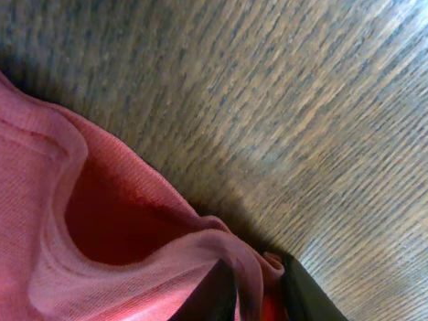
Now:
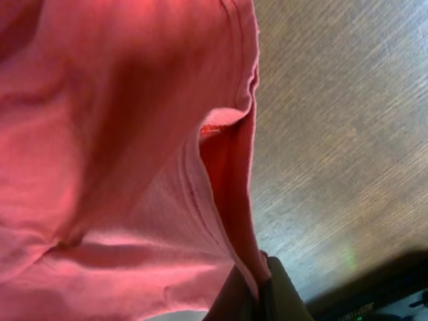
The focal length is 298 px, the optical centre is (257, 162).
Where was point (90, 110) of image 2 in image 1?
out of view
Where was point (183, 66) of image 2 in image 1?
out of view
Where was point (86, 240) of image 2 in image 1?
out of view
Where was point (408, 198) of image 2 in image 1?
[410, 291]
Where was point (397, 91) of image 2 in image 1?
[314, 63]
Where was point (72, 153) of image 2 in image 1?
out of view
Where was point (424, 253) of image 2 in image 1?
out of view
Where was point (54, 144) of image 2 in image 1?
out of view
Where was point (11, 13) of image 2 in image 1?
out of view
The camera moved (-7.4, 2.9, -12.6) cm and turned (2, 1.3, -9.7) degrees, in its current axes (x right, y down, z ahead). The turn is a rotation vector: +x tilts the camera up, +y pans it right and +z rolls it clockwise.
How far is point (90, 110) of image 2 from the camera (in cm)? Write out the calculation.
Same point in image 1: out of view, so can't triangulate
Estimated depth ≈ 20.2 cm
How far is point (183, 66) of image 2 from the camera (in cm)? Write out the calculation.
Same point in image 1: out of view, so can't triangulate
Estimated depth ≈ 18.1 cm
